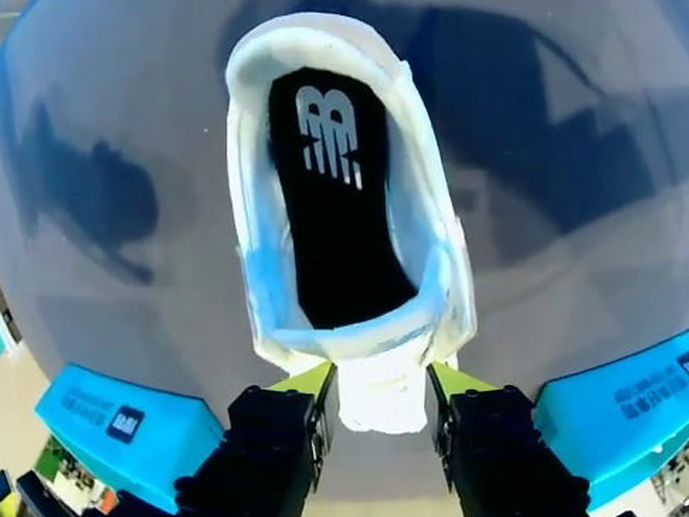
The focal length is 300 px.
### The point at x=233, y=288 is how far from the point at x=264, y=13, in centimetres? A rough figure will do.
Looks like 21 centimetres.

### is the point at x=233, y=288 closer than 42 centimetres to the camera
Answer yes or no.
yes

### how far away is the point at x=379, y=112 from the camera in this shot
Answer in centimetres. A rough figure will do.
I'd say 13 centimetres.

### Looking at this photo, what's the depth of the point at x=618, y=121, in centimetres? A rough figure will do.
15 centimetres, roughly.

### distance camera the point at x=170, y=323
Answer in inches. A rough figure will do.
Around 10 inches.

